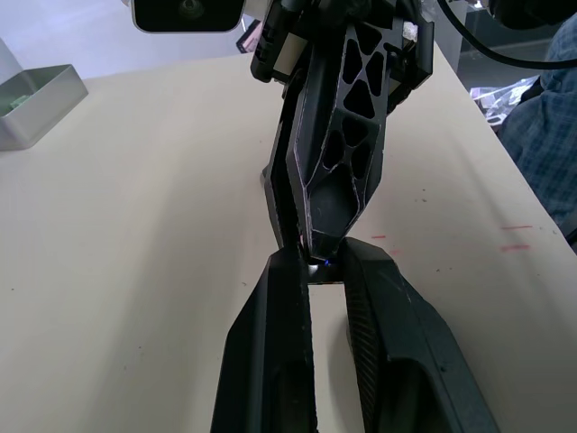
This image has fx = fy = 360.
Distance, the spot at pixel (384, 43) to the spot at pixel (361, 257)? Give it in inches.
2.9 in

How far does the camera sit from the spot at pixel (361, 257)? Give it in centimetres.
8.1 cm

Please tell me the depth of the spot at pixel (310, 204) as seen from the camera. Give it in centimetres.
9.7 cm

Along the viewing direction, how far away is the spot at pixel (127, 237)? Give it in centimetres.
34.5 cm

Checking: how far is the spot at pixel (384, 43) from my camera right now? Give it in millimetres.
113 mm

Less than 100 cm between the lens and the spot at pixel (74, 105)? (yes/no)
yes

